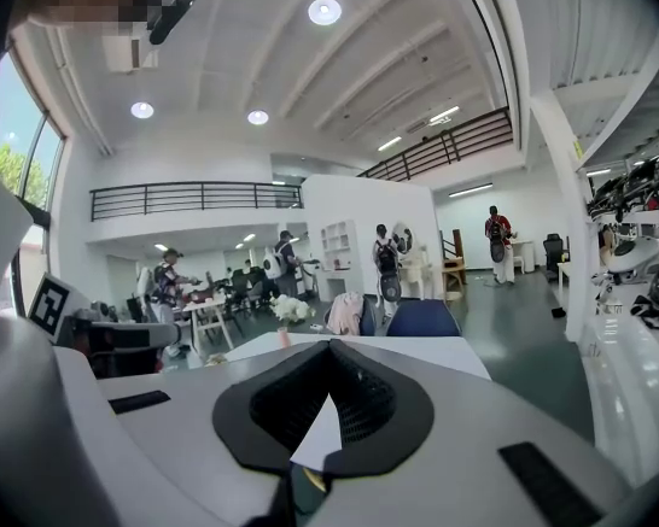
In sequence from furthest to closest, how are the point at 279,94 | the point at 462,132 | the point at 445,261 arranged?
1. the point at 279,94
2. the point at 462,132
3. the point at 445,261

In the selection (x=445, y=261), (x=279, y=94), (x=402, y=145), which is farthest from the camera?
(x=402, y=145)

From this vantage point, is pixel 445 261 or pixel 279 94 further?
pixel 279 94

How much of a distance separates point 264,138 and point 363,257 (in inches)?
192.52

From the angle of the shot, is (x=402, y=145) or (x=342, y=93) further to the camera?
(x=402, y=145)

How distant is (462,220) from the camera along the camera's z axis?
423.1cm

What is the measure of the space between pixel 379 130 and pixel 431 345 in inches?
322.18

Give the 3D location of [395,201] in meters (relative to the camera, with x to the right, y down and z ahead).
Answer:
(1.250, -1.157, 3.226)

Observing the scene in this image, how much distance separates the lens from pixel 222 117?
13.506 ft

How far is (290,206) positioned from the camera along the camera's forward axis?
17.987ft

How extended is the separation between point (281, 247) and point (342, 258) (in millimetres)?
1806

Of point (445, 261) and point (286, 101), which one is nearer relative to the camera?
point (445, 261)

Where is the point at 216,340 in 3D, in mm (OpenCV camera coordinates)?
(-1839, 1287, 2596)

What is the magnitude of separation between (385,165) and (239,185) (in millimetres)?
4265

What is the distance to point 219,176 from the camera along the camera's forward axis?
421.2 centimetres

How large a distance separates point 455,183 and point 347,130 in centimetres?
489.7

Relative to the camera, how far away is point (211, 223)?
4081mm

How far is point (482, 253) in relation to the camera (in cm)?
395.7

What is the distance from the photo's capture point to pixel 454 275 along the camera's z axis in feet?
10.845

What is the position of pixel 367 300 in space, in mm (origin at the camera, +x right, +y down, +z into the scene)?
(301, 298, 1419)

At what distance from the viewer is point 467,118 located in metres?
4.355

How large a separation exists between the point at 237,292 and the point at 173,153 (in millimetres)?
4185

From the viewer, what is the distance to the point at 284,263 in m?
2.905
